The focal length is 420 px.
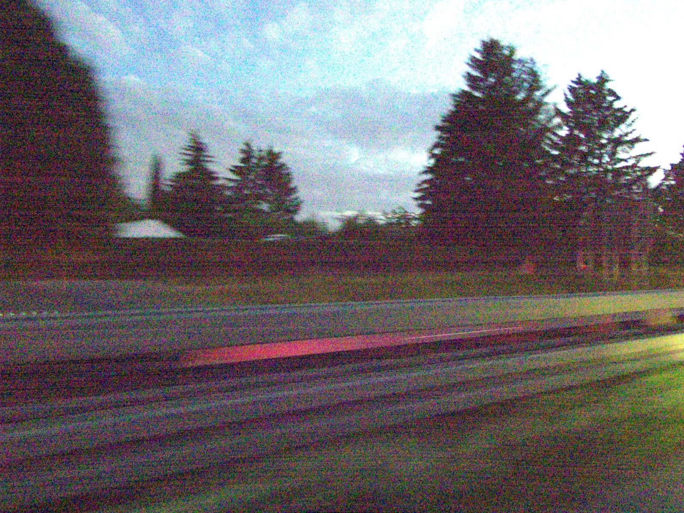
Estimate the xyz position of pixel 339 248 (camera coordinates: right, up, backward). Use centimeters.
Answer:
(-15, 44, -2469)

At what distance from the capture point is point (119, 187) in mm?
19181

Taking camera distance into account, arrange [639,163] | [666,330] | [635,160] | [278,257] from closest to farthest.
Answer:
[666,330] < [278,257] < [635,160] < [639,163]

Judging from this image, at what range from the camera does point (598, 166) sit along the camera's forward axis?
3914 cm

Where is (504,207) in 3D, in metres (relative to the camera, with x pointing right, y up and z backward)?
(12.32, 3.57, -31.61)

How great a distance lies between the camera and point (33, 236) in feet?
56.6

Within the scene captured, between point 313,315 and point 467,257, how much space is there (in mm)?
28974

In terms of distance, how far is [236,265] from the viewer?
2154 centimetres

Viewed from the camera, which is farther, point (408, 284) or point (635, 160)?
point (635, 160)

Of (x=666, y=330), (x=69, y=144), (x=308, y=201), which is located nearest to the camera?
(x=666, y=330)

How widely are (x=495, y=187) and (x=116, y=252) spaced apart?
81.6 feet

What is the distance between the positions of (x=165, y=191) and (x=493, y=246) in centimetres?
2442

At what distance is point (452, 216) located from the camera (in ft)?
101

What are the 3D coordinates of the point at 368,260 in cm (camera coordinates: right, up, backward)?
(164, -25, -2572)

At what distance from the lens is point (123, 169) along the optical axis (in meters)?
19.1

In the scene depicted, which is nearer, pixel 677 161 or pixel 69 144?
pixel 69 144

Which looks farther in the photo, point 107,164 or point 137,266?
point 137,266

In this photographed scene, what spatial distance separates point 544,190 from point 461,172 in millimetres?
6434

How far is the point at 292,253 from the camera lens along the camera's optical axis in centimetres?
2312

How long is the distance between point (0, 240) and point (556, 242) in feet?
121

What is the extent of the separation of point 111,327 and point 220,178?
30.0m

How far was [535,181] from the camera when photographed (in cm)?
3234

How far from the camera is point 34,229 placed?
56.3 ft
